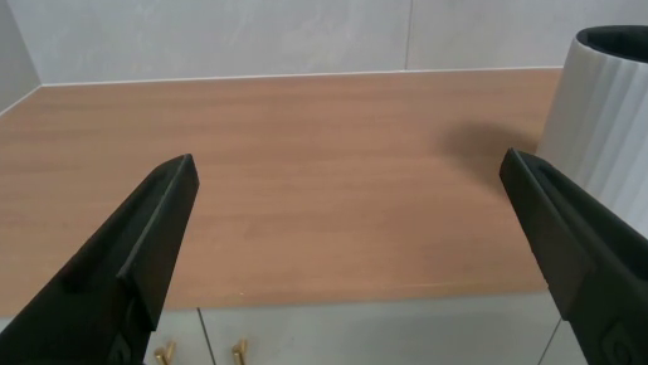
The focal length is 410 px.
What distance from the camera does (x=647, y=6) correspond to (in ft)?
2.76

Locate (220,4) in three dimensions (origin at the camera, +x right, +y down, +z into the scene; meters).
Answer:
(-0.198, -0.340, 0.779)

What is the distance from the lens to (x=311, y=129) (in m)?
0.66

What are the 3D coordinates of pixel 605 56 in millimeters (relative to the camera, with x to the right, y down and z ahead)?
(235, -106, 340)

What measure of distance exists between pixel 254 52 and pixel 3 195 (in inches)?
19.84

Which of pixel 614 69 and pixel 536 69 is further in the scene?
pixel 536 69

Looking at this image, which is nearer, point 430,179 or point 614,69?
point 614,69

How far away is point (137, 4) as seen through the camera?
76.9 cm

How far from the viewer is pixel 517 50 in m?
0.87

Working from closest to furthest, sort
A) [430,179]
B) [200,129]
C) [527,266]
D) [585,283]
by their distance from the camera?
[585,283]
[527,266]
[430,179]
[200,129]

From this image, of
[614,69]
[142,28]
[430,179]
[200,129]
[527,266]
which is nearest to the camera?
[614,69]

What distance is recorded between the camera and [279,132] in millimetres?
651

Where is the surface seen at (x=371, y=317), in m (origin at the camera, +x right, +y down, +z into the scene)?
(0.047, 0.133, 0.401)

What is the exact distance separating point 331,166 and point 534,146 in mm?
305

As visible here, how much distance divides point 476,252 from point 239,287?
244 mm

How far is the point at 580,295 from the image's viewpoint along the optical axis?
9.3 cm

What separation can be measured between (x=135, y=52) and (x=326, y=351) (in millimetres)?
700

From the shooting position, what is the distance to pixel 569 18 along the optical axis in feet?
2.76

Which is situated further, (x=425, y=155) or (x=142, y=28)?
(x=142, y=28)

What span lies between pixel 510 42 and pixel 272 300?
76.6cm

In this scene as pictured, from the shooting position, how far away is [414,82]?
824 millimetres

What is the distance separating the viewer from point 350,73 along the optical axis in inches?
34.46

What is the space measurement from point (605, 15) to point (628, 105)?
2.186 ft
